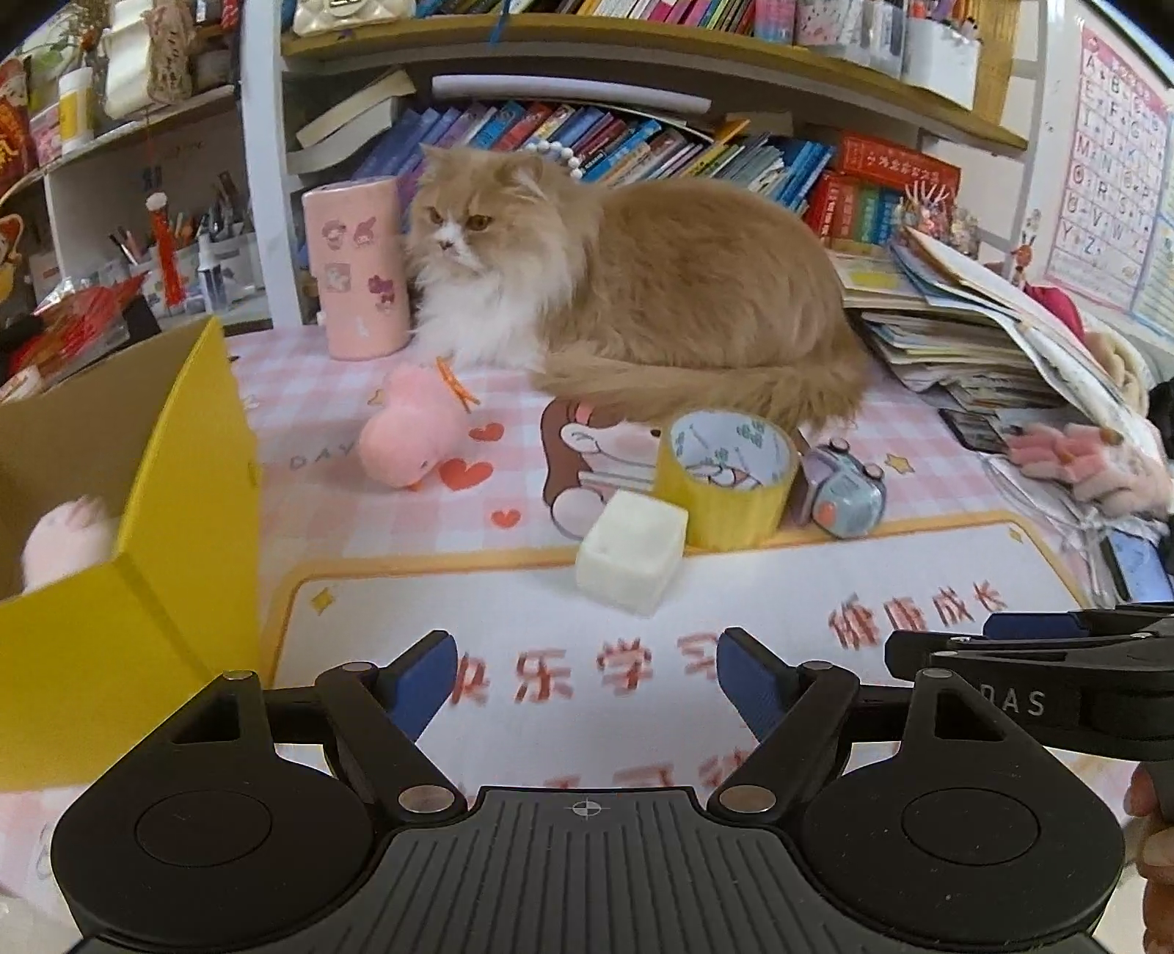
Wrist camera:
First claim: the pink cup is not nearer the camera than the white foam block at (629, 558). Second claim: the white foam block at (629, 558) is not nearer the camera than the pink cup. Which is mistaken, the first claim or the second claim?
the second claim
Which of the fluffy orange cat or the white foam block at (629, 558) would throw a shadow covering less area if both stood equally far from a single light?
the white foam block
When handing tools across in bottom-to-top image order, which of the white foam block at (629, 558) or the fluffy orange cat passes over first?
the white foam block
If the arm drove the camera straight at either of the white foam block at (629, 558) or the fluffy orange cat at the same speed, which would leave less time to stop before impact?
the white foam block
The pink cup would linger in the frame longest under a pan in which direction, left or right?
left
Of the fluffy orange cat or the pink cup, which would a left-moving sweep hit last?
the pink cup
